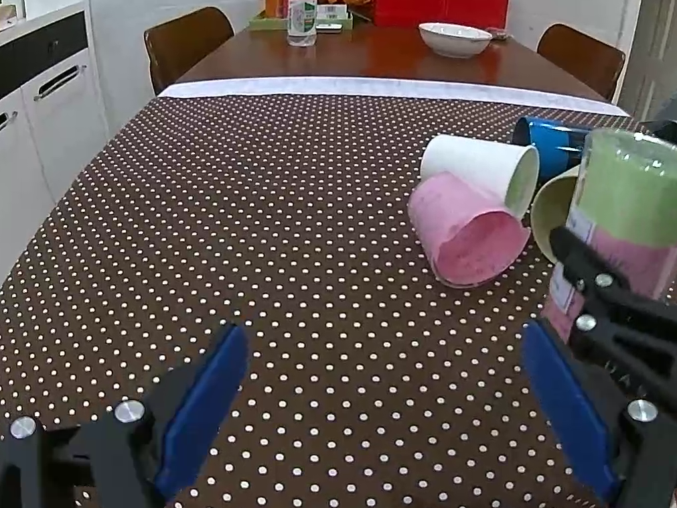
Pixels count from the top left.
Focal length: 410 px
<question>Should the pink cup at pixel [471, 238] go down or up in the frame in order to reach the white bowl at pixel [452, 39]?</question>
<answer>Up</answer>
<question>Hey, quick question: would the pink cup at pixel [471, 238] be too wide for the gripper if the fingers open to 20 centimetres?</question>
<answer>No</answer>
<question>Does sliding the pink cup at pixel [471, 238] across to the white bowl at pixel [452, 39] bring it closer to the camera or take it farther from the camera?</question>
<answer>Farther</answer>
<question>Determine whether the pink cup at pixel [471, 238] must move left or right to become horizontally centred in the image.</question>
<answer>Left</answer>
